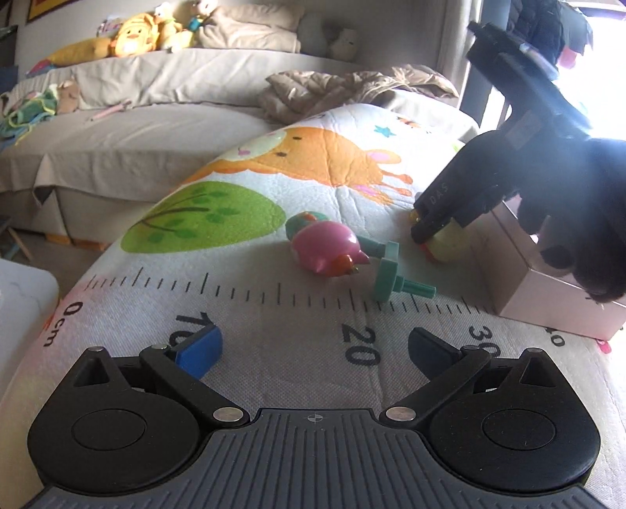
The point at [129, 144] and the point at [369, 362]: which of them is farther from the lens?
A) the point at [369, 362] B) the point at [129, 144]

B

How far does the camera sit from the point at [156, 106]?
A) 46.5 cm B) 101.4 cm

B

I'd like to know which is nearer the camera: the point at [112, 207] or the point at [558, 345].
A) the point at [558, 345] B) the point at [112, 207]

A

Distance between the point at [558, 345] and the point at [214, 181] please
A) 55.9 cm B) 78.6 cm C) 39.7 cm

C

